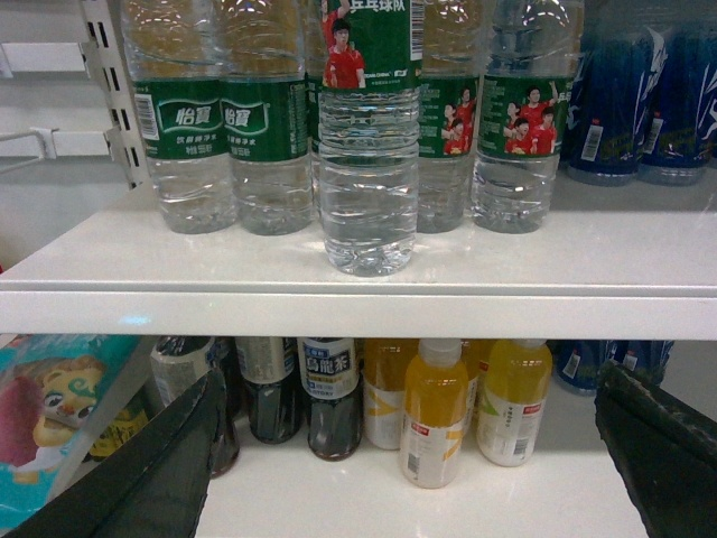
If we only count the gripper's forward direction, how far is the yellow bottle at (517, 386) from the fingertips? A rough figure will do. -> 0.27 metres
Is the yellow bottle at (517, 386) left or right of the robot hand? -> Right
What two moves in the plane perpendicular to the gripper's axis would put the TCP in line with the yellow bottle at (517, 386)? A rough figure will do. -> Right by 0.14 metres, then down by 0.26 metres
